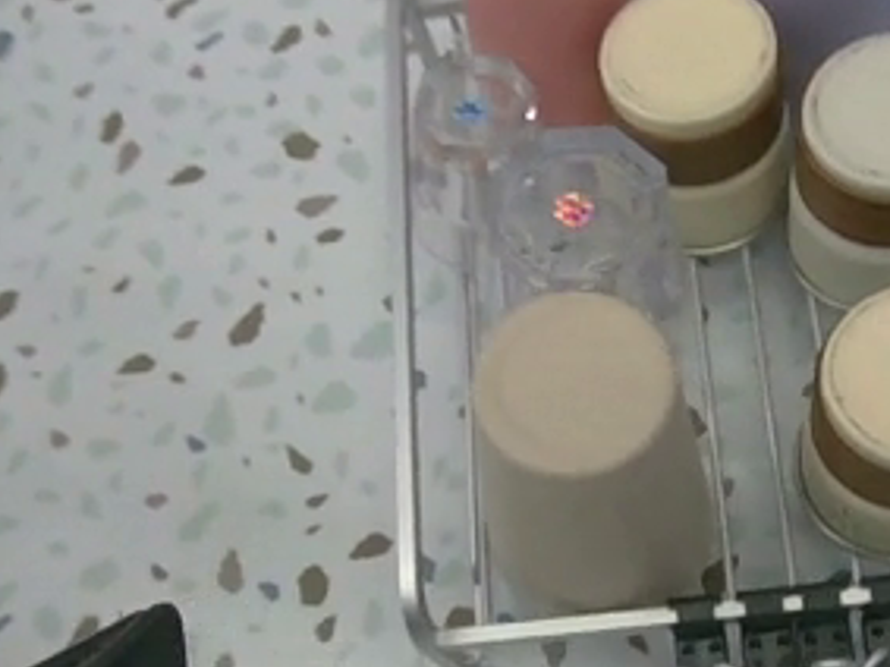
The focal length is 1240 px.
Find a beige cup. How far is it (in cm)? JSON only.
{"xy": [599, 511], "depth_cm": 37.5}
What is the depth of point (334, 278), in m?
0.598
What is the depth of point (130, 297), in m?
0.619
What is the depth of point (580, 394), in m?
0.358
